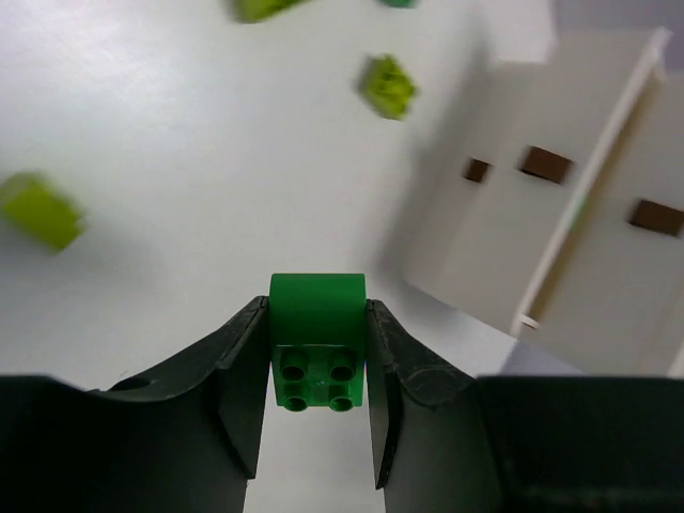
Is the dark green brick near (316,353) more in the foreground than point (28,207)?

yes

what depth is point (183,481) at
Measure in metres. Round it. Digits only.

0.07

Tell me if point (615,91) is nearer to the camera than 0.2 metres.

no

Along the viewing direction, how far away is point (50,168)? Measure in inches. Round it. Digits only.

8

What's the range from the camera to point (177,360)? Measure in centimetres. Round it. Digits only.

9

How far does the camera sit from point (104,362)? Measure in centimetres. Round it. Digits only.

27

